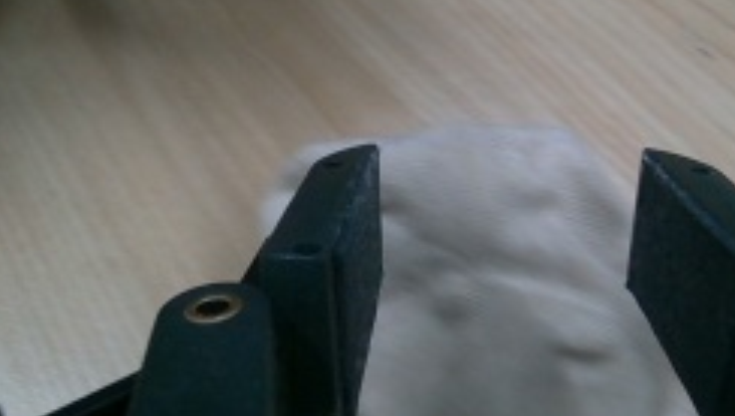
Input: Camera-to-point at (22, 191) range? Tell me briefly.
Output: Roughly 17.6 centimetres.
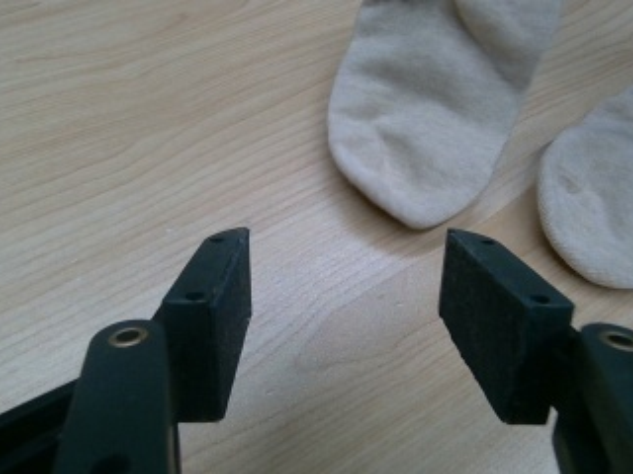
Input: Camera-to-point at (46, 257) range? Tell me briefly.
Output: Roughly 16.1 centimetres.
